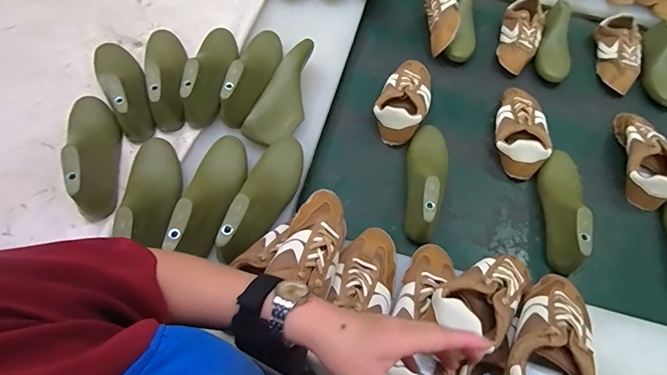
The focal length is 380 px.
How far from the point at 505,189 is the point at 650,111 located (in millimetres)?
494

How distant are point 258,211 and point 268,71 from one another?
344 mm

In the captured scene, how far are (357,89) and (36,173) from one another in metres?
0.655

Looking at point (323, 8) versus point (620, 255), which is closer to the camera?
point (620, 255)

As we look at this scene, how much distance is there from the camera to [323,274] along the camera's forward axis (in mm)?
533

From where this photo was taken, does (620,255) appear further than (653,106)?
No

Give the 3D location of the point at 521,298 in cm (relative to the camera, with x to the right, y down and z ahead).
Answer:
(28.9, 17.1, 59.0)

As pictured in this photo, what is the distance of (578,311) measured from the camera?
549mm

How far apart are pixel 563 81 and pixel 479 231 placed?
489mm

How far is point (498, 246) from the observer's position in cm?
72.1

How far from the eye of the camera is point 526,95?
88.3cm

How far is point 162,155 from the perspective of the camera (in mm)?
683

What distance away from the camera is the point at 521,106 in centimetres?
83.7

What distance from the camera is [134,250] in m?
0.347

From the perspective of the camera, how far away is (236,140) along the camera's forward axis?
0.717 meters

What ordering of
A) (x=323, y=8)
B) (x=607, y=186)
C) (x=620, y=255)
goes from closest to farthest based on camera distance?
1. (x=620, y=255)
2. (x=607, y=186)
3. (x=323, y=8)

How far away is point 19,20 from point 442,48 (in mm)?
1015

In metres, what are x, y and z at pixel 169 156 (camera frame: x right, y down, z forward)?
(-0.295, -0.056, 0.691)

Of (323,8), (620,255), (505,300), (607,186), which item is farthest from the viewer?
(323,8)

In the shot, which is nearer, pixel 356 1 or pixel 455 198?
pixel 455 198

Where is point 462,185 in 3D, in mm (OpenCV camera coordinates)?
(268, -4, 798)

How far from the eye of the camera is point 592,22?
1047mm

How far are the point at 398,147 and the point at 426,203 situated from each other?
190 millimetres
